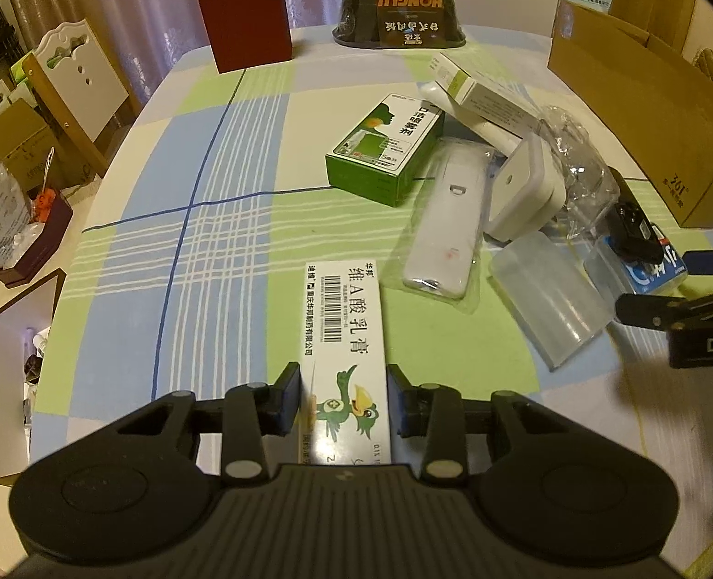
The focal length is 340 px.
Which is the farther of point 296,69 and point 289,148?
point 296,69

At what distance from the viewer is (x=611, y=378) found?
0.530 feet

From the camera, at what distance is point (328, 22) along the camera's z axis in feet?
3.598

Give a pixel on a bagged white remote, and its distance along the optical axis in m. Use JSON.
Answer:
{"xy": [445, 224], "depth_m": 0.209}

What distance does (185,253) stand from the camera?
0.222m

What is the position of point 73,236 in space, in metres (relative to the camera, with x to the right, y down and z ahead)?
(-0.674, -0.127, 0.607)

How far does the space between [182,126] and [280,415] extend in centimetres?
35.0

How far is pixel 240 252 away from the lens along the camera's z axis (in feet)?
0.722

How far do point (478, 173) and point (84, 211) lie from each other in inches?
34.94

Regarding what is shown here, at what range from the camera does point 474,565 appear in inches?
1.43

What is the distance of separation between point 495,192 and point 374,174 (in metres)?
0.085

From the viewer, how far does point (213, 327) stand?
19.1 centimetres

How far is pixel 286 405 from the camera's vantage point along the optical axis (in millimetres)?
110

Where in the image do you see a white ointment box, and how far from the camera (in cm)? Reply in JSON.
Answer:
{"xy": [348, 326], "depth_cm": 15.5}

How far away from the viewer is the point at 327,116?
0.302 m

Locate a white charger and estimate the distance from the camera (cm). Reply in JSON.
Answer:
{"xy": [523, 192], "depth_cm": 17.6}

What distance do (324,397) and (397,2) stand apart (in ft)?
1.607

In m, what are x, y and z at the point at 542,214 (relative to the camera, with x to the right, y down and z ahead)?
(0.112, -0.045, 0.181)

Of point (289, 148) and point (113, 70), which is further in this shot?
point (113, 70)

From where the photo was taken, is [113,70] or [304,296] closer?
[304,296]
